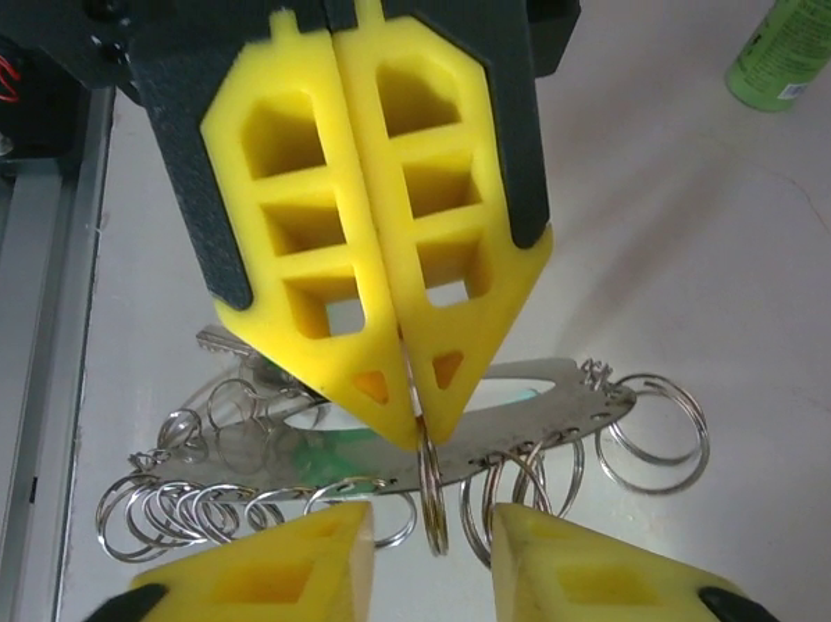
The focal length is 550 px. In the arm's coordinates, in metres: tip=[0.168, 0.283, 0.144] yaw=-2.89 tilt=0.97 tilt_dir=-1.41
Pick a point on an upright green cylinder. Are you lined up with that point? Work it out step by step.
Upright green cylinder: at (799, 47)
Where the gripper would land if it went straight down: (385, 584)
Gap right in the picture: about 0.238 m
Gap up in the picture: about 0.302 m
Picture right, in the arm's axes = (cos(yaw), sin(yaw)) = (cos(-2.89), sin(-2.89)) = (-0.969, -0.249)
Picture up, in the arm's axes = (-sin(yaw), cos(yaw)) = (0.249, -0.969)
Move = gap right * picture right + gap up * picture up = 0.238 * (-0.969, -0.249) + 0.302 * (0.249, -0.969) = (-0.155, -0.352) m
New position = tip + move = (0.168, 0.283) + (-0.155, -0.352) = (0.013, -0.069) m
Distance to move = sqrt((-0.155)^2 + (-0.352)^2) = 0.385 m
Lined up (within 0.02 m)? 0.385 >= 0.02, so no
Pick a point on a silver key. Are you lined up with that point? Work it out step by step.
Silver key: at (225, 345)
Where the gripper would land if it went straight down: (385, 584)
Gap right in the picture: about -0.077 m
Gap up in the picture: about 0.097 m
Picture right, in the arm's axes = (cos(yaw), sin(yaw)) = (cos(-2.89), sin(-2.89)) = (-0.969, -0.249)
Picture up, in the arm's axes = (-sin(yaw), cos(yaw)) = (0.249, -0.969)
Move = gap right * picture right + gap up * picture up = -0.077 * (-0.969, -0.249) + 0.097 * (0.249, -0.969) = (0.099, -0.075) m
New position = tip + move = (0.168, 0.283) + (0.099, -0.075) = (0.267, 0.208) m
Distance to move = sqrt(0.099^2 + (-0.075)^2) = 0.124 m
Lined up (within 0.02 m)? 0.124 >= 0.02, so no
